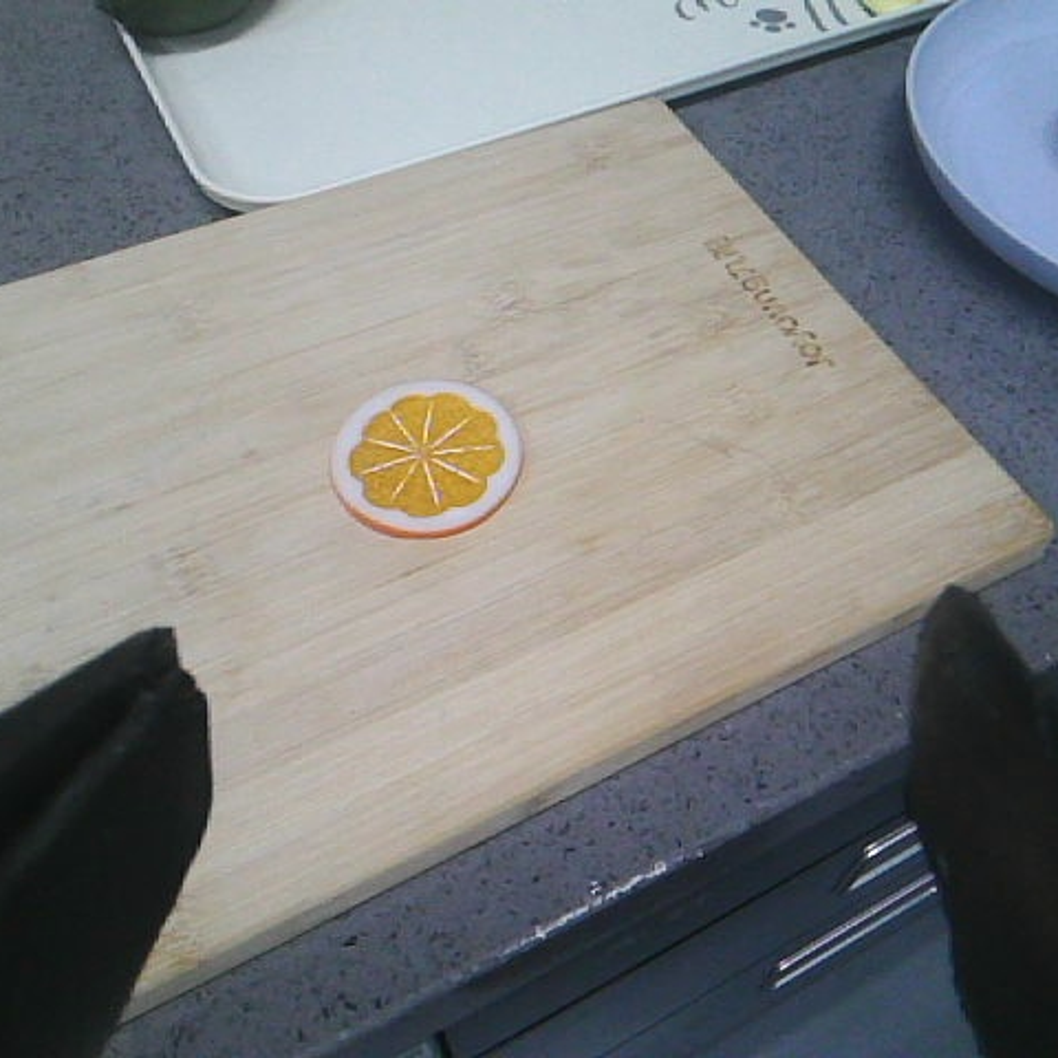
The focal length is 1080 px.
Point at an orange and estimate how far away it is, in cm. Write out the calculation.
Pixel: (424, 463)
Edge pixels: (333, 459), (521, 459)
Size in pixels = 521 − 333 = 188 px
Real size ≈ 5.6 cm
Depth = focal length × real size ÷ size in pixels = 1080 × 5.6 ÷ 188 = 32.2 cm
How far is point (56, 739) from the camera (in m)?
0.081
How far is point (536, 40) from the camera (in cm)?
48.6
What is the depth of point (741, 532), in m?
0.320
